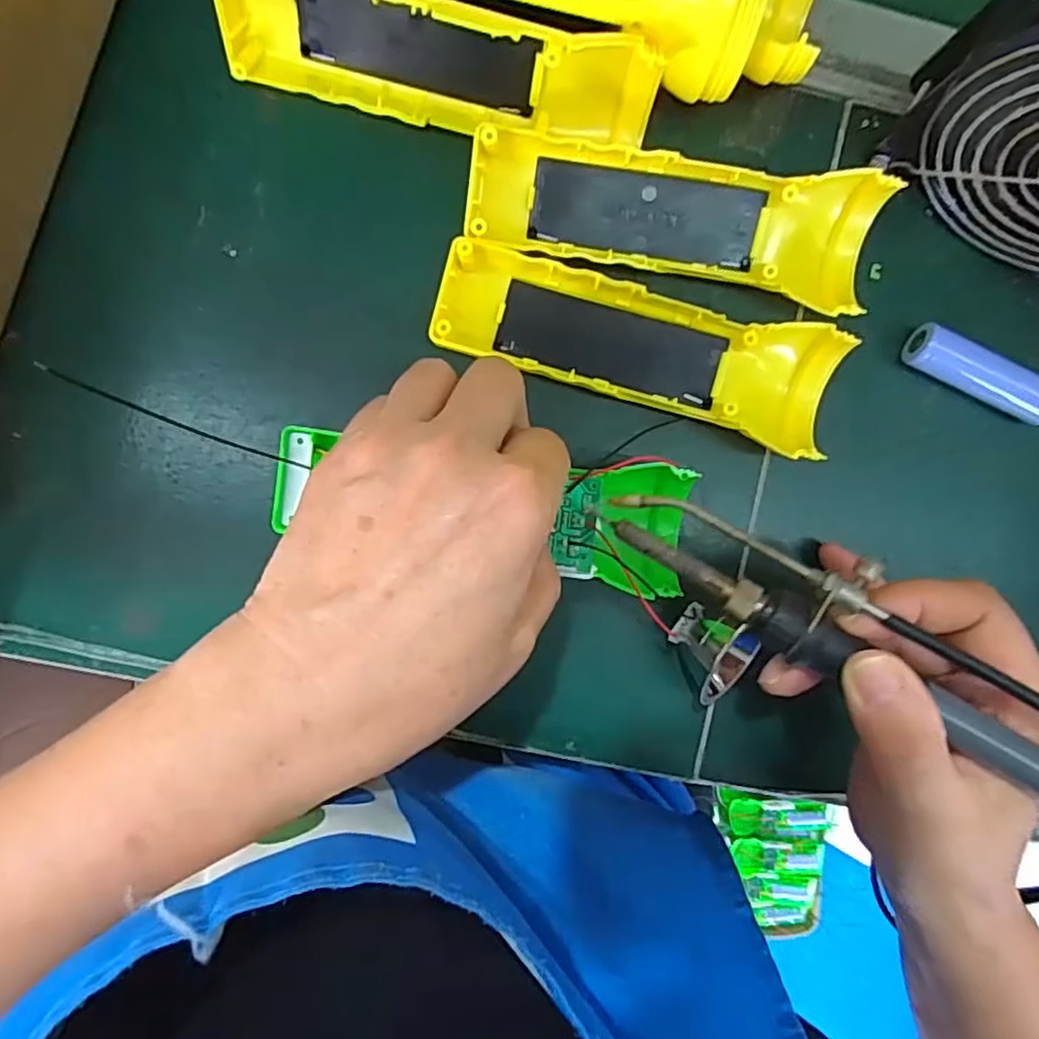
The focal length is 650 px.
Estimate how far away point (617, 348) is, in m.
0.249
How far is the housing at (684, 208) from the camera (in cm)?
25.6
